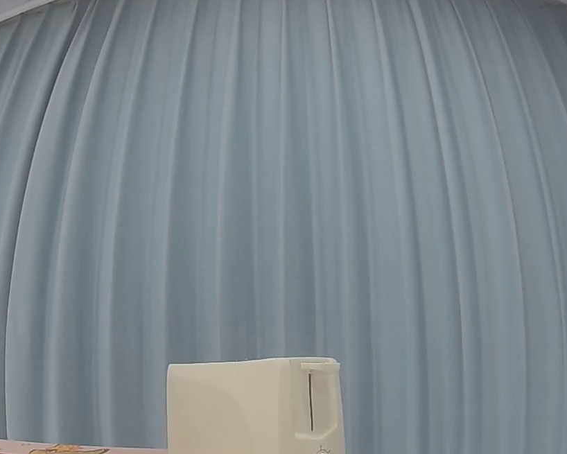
How far is pixel (518, 344) from where the picture was taken (centimeters)? Return JSON. -> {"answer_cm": 105.0}
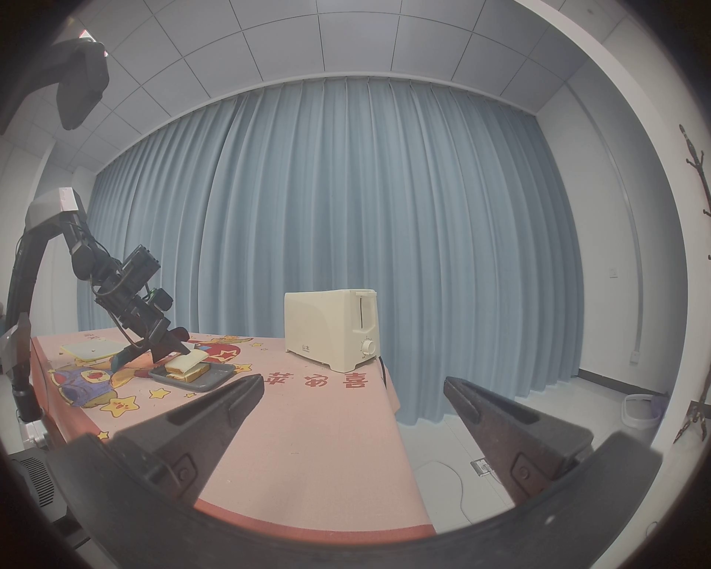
How far is pixel (447, 206) from where the picture was taken (centimeters)? Return JSON. -> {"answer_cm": 117.3}
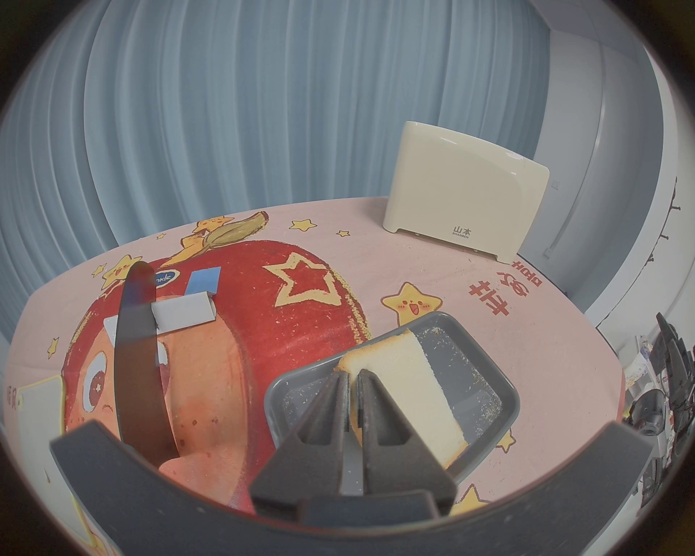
How far is pixel (340, 253) from where the picture was taken (centimeters)? Return JSON. -> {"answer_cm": 23.4}
